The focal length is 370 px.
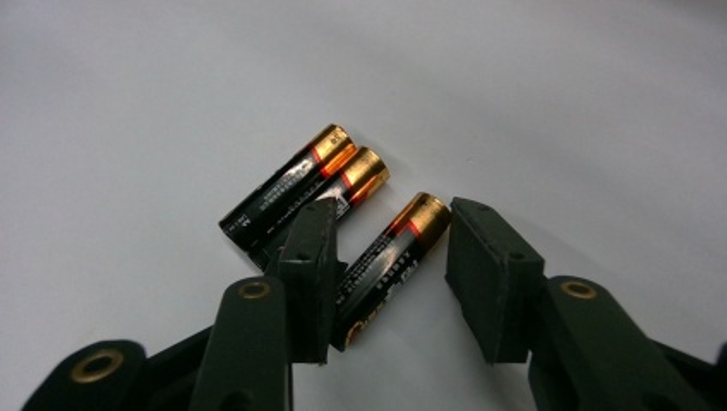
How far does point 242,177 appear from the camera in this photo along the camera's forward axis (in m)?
0.134

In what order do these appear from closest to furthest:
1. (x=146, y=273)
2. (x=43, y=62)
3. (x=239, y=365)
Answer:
(x=239, y=365) < (x=146, y=273) < (x=43, y=62)

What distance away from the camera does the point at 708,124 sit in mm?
118

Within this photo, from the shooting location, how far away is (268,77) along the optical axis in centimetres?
15.3

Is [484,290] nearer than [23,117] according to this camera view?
Yes

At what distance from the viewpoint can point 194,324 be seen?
4.44 inches

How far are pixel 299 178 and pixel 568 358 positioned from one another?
0.085m

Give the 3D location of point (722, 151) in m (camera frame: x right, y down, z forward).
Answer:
(0.110, -0.016, 0.113)

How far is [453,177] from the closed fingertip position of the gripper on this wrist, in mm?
28

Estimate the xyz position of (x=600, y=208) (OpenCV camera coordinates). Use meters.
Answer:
(0.071, 0.001, 0.111)

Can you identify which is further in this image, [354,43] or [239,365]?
[354,43]

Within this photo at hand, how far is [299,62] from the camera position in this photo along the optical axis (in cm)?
15.5

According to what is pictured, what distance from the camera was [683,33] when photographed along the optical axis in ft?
0.442

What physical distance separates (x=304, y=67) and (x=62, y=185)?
0.105 metres

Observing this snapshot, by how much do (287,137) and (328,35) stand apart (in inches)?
2.13

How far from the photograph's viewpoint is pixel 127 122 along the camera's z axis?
6.04 inches

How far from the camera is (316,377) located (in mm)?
103

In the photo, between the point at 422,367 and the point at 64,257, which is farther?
the point at 64,257

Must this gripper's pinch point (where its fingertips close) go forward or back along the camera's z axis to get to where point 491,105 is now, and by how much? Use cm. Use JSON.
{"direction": "forward", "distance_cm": 2.0}

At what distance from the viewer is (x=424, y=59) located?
0.146 metres

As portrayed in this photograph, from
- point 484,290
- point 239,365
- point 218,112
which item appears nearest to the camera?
point 239,365

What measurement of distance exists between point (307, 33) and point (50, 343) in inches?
5.79

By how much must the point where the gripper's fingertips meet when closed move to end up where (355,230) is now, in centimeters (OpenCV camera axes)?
(-1.1, 0.1, 0.7)

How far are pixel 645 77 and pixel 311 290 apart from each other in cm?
13.7

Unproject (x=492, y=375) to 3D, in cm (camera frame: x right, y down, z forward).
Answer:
(3.4, 4.4, 9.6)

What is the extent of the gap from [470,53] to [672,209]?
8.5 centimetres

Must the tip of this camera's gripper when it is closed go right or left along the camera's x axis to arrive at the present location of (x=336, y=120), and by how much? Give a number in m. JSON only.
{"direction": "left", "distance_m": 0.018}
